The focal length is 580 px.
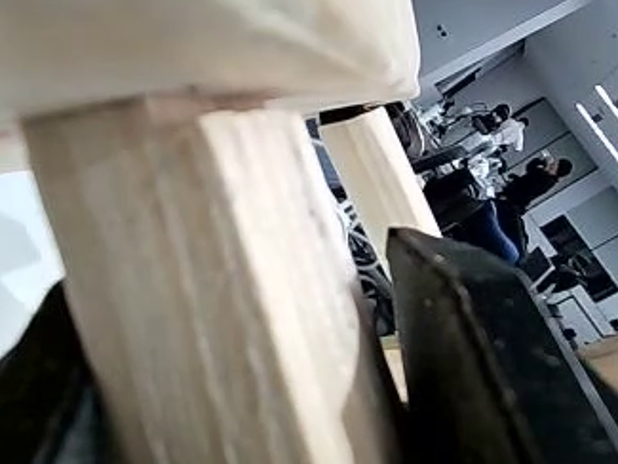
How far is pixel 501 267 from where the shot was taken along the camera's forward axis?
7.1 cm

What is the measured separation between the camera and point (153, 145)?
60mm

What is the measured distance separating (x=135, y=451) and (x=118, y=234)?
23 mm

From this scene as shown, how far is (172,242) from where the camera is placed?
0.059m

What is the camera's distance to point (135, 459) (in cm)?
6.0

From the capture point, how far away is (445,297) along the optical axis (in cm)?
6.5

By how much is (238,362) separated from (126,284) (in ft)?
0.046

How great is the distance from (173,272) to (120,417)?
0.016 metres

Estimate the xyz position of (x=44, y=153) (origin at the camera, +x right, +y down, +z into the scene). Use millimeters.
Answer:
(-29, -9, 62)

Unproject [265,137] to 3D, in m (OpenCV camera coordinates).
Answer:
(-0.005, -0.011, 0.067)

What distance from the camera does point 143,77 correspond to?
61mm

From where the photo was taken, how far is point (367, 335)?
0.073m

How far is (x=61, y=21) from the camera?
0.056 m

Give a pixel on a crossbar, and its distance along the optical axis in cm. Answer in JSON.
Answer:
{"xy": [231, 367], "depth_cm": 5.8}

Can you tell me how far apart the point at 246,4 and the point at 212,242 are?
2.6 centimetres
